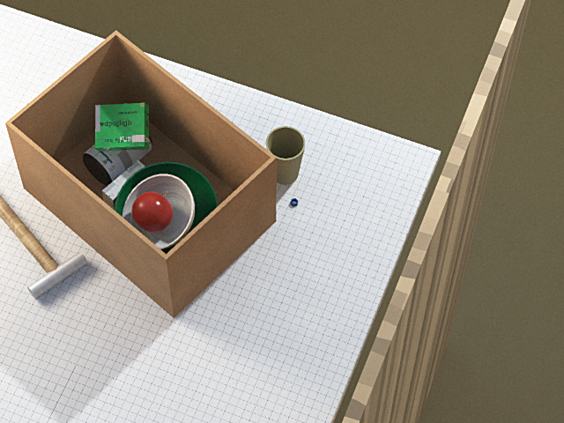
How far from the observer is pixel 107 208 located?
2.47m

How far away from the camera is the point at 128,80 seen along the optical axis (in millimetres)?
2747

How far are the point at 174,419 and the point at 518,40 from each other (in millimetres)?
836

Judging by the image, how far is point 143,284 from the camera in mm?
2613

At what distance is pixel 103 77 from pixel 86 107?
63 mm

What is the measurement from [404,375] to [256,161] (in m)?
0.45

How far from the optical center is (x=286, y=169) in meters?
2.69

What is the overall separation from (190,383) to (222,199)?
35.8 centimetres

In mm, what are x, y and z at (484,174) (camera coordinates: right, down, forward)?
(356, -66, 2681)

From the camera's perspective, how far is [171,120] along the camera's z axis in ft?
8.95

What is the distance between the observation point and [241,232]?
2612mm

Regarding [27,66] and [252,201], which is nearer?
[252,201]

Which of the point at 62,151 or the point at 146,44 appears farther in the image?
the point at 146,44

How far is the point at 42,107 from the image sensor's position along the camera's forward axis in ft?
8.54

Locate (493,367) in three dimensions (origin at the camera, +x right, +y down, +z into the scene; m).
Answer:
(0.478, 0.354, 3.445)

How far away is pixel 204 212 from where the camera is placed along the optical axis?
2665 millimetres
